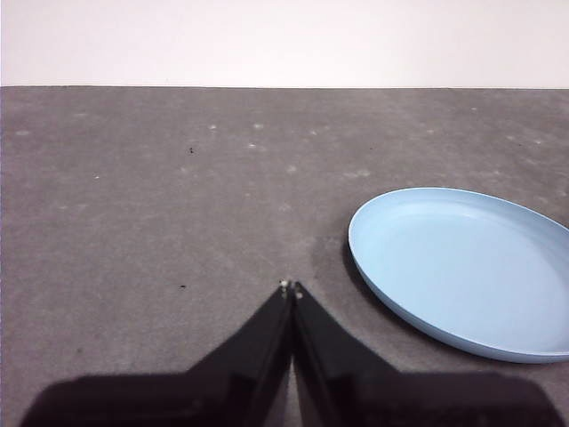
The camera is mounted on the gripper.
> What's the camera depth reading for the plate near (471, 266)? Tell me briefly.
The plate lies at roughly 33.2 cm from the camera.
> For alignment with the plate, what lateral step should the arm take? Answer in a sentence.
Lining my fingers up with the plate takes a sideways move of 14.8 cm to the right.
